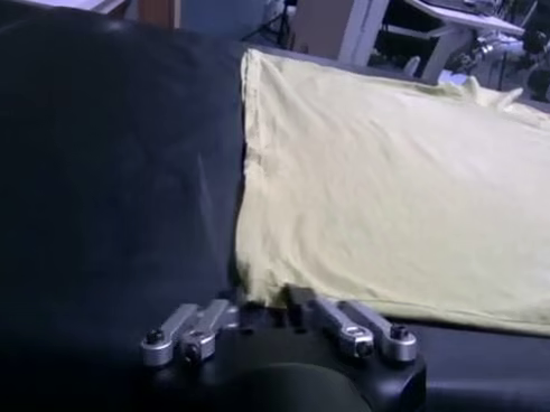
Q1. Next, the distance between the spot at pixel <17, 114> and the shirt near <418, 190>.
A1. Around 39.4 cm.

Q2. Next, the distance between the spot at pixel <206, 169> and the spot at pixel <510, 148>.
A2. Around 42.0 cm.

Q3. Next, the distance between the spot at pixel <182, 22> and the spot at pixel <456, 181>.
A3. Around 364.3 cm.

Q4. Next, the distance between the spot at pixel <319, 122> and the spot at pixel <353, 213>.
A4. Around 16.3 cm.

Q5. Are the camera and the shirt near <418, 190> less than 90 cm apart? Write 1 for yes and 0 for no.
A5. 1

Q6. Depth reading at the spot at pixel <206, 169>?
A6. Around 32.9 cm.

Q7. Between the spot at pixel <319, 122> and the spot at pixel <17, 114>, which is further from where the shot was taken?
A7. The spot at pixel <319, 122>.

